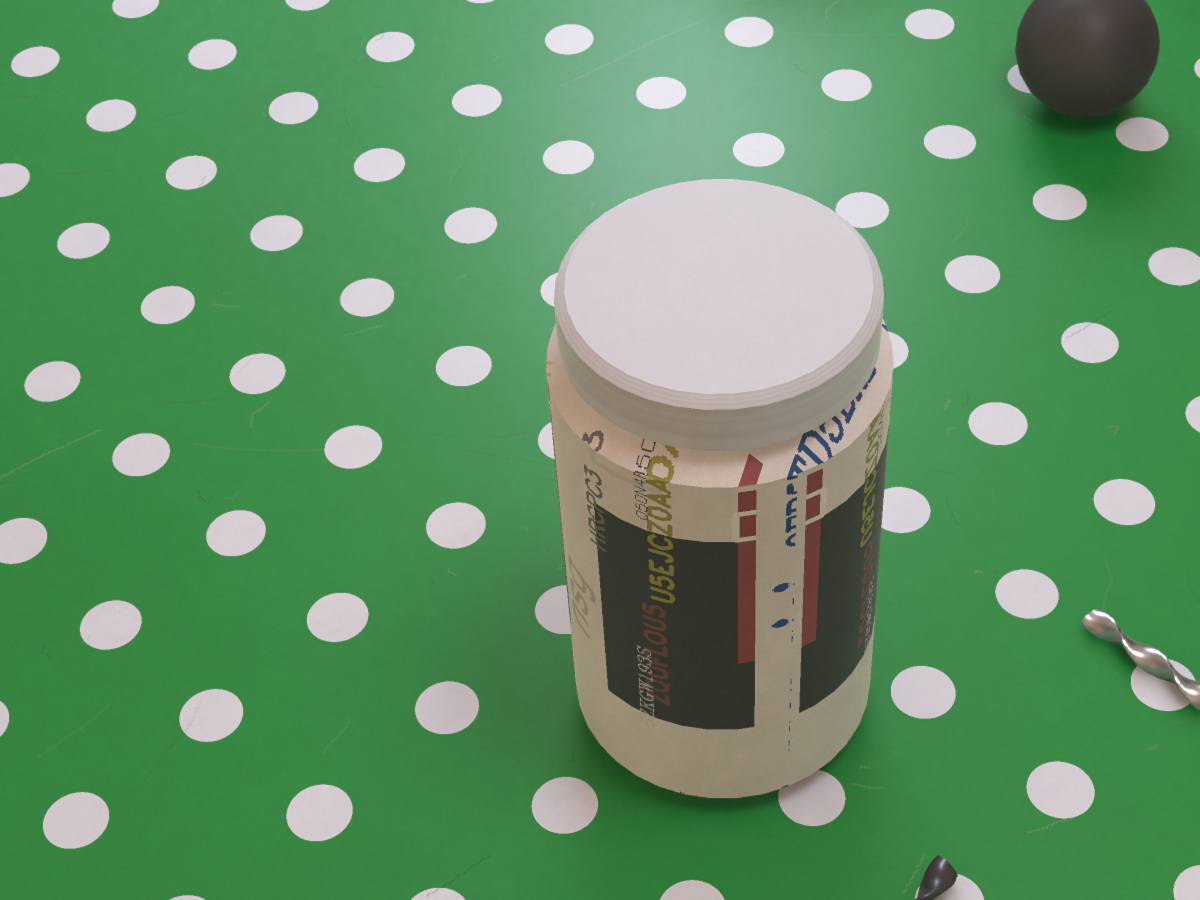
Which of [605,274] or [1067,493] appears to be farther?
[1067,493]

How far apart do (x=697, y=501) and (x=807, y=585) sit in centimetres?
3.7

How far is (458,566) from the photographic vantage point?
534 mm

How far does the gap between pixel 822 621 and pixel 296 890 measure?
0.130 metres

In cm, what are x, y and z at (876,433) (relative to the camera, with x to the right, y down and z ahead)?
(5.2, -0.3, 41.7)

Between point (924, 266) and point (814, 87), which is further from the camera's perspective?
point (814, 87)

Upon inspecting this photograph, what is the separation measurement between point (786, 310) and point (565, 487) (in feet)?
0.198

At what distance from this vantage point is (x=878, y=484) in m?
0.433

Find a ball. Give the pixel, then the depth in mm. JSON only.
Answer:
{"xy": [1087, 53], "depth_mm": 605}

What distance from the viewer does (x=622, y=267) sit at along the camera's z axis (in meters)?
0.413

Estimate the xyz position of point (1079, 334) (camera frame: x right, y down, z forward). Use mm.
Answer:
(125, -30, 576)

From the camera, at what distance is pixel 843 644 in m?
0.456

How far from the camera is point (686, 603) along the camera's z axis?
0.430 m

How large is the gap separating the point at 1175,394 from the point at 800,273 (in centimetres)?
18.6

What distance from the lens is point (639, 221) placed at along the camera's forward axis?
42.2 centimetres

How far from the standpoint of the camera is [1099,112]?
619 millimetres

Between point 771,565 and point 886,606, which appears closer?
point 771,565

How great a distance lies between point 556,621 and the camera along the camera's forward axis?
52.1cm
